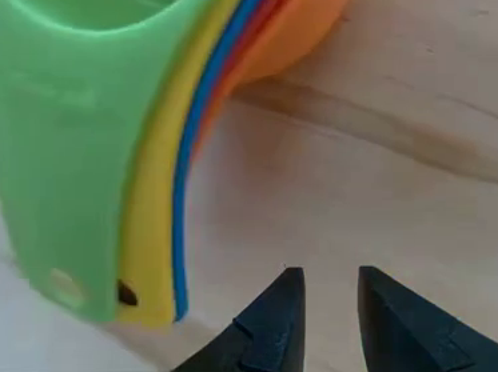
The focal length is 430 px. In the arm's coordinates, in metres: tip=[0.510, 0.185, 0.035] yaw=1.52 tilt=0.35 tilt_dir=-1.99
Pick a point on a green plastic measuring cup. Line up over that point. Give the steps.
Green plastic measuring cup: pixel (82, 31)
Spot straight below the gripper: (361, 245)
Error right in the image ≈ -0.040 m
Error up in the image ≈ 0.056 m
Image right, in the arm's axes = (cos(yaw), sin(yaw)) = (cos(1.52), sin(1.52)) = (0.051, 0.999)
Image up, in the arm's axes = (-sin(yaw), cos(yaw)) = (-0.999, 0.051)
Move = error right * image right + error up * image up = -0.040 * (0.051, 0.999) + 0.056 * (-0.999, 0.051) = (-0.058, -0.037) m
Target = tip + move = (0.510, 0.185) + (-0.058, -0.037) = (0.452, 0.148) m
Length of the move = sqrt((-0.058)^2 + (-0.037)^2) = 0.069 m
Lined up before moving (within 0.02 m)? 0.069 >= 0.02, so no
